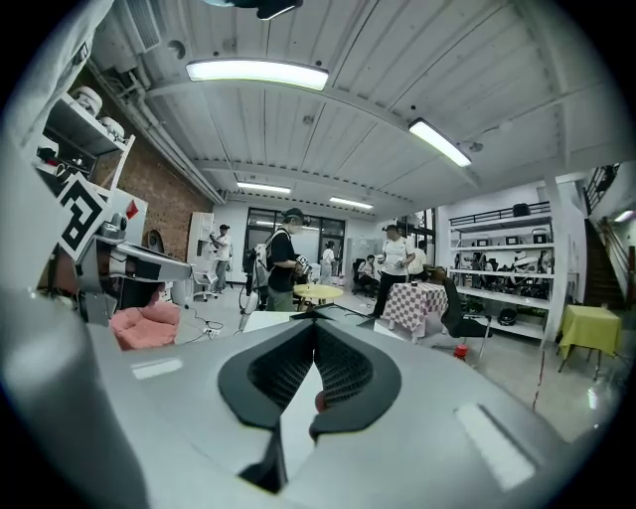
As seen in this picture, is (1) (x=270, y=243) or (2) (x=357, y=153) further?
(2) (x=357, y=153)

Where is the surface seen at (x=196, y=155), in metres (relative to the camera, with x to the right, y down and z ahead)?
(-2.470, -1.914, 2.305)

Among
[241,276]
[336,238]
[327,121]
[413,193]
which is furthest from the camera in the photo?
[336,238]

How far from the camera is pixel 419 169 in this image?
2384 millimetres

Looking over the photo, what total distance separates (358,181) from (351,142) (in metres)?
1.29

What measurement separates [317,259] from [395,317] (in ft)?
11.11

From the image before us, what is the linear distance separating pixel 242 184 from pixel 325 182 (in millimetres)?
1845

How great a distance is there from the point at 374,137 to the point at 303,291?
2.36 metres

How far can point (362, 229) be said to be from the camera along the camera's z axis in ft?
17.56

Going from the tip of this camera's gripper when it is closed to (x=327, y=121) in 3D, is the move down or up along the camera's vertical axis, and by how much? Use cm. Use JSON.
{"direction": "up", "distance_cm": 178.6}

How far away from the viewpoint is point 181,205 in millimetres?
2558

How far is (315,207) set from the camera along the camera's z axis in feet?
16.68

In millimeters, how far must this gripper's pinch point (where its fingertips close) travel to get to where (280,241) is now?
1295

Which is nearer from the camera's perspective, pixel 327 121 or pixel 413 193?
pixel 327 121

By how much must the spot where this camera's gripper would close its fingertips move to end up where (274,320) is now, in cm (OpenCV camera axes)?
(-19.6, 29.7, 57.1)

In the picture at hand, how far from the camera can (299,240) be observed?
506.7cm

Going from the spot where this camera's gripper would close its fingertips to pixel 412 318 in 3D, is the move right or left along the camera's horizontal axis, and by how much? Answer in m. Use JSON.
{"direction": "right", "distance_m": 1.308}

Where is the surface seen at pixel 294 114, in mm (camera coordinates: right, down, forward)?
(-289, -1771, 1594)

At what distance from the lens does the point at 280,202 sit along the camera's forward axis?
4.73 metres

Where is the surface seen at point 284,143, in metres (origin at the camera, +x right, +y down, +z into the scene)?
(-0.533, -1.764, 2.205)

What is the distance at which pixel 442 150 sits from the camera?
137.3 centimetres

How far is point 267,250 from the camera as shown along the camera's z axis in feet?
4.55

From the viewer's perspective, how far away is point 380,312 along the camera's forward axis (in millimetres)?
2623

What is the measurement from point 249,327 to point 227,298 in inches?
120.63

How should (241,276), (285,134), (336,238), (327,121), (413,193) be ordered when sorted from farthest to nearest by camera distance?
1. (336,238)
2. (241,276)
3. (413,193)
4. (285,134)
5. (327,121)

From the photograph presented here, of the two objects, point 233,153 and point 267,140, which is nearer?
point 267,140

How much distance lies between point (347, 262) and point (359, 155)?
3.52 metres
